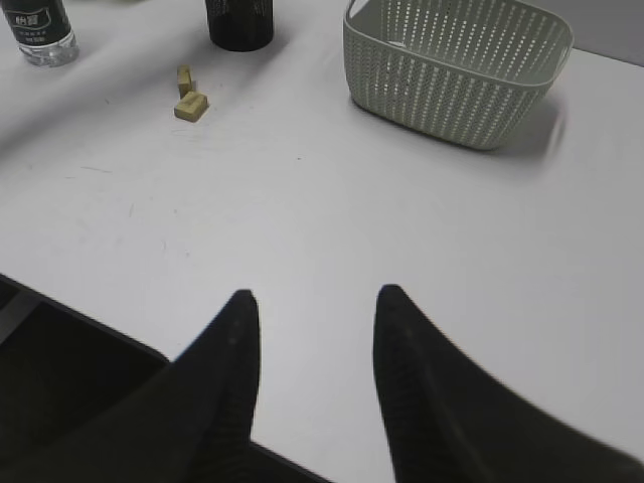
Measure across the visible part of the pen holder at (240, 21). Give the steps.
Actual span ≈ 7.5 cm
Opposite edges: (208, 26), (273, 26)
Span in the image = 273 − 208 = 65 px
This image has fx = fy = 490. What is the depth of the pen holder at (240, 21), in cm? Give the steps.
Distance = focal length × actual span ÷ span in the image = 490 × 7.5 ÷ 65 = 56.5 cm
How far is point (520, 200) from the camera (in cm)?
45.6
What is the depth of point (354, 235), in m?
0.422
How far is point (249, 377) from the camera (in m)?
0.103
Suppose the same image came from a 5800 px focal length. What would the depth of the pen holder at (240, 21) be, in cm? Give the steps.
Distance = focal length × actual span ÷ span in the image = 5800 × 7.5 ÷ 65 = 669.2 cm
